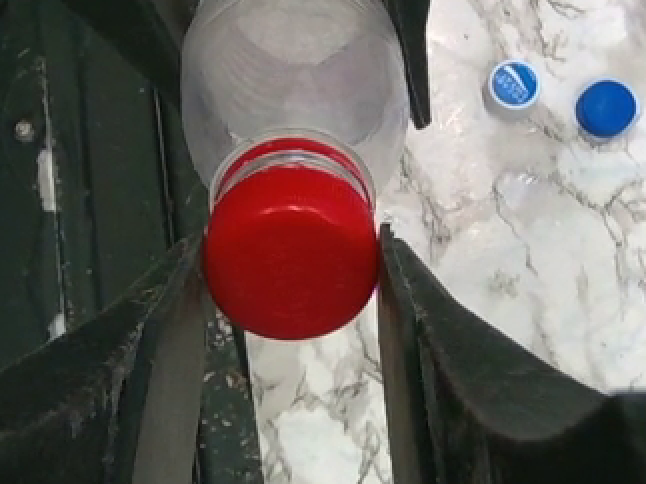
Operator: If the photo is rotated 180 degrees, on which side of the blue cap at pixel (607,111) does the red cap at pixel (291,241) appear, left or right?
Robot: Right.
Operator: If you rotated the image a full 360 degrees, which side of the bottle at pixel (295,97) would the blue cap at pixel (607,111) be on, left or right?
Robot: Right.
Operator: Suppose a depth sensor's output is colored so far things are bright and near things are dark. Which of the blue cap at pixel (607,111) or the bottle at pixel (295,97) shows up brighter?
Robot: The blue cap.
